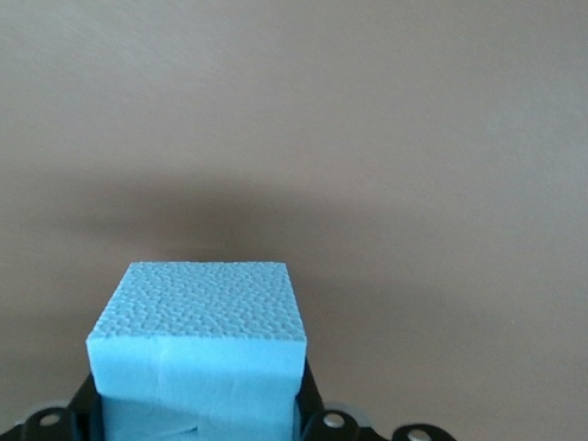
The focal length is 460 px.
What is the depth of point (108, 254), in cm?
25.3
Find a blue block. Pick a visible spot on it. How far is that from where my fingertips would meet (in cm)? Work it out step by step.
Where the fingertips would meet: pixel (203, 376), depth ≈ 16.4 cm
Blue block: pixel (196, 345), depth ≈ 12.7 cm
Forward = object depth − fingertip depth = 12.7 − 16.4 = -3.7 cm
Right of the fingertips ≈ 0.0 cm
Down from the fingertips ≈ -2.3 cm
Total distance = √(forward² + right² + down²) = √((-3.7)² + 0.0² + (-2.3)²) = 4.4 cm
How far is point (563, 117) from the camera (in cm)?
26.5
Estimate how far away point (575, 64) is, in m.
0.26
